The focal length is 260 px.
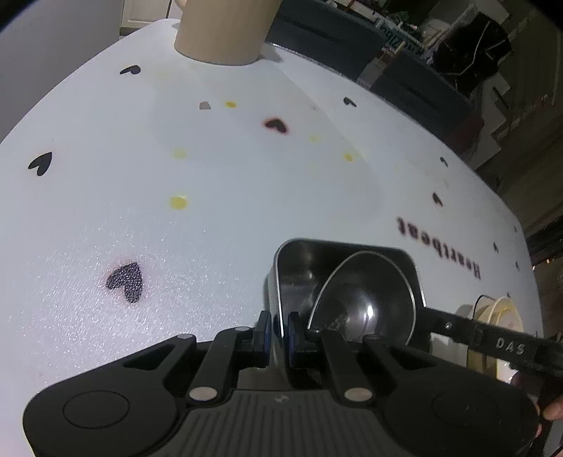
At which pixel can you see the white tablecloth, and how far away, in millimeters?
(246, 175), 243 millimeters

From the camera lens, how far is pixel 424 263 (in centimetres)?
30.0

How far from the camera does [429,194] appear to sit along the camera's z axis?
0.377 metres

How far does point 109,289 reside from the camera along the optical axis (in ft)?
0.522

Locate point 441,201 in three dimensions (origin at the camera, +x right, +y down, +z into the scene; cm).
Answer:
(27.8, -9.7, 38.7)

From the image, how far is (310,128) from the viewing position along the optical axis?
0.315 metres

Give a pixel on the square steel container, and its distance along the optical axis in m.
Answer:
(299, 266), 0.199 m

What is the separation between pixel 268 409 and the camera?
0.054 meters

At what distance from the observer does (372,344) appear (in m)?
0.089

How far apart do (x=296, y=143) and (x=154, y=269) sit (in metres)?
0.214

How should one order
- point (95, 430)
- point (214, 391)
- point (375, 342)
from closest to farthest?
point (95, 430) < point (214, 391) < point (375, 342)

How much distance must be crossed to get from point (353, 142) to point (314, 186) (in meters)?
0.130

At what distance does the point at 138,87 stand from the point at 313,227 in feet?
0.901

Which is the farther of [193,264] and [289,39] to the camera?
[289,39]

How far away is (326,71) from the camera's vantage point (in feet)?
1.397

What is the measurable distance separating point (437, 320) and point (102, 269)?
0.823 feet

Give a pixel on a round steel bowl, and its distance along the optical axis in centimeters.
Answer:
(366,299), 20.7 centimeters

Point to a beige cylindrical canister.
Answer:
(225, 31)

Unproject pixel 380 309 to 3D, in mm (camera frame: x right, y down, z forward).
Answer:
(82, 43, 204)

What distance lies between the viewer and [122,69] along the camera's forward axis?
239mm

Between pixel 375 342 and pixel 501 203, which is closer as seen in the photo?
pixel 375 342
